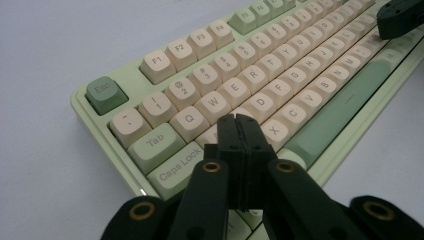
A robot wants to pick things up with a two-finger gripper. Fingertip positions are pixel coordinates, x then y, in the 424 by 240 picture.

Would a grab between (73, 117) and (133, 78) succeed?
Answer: Yes

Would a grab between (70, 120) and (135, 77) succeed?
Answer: Yes

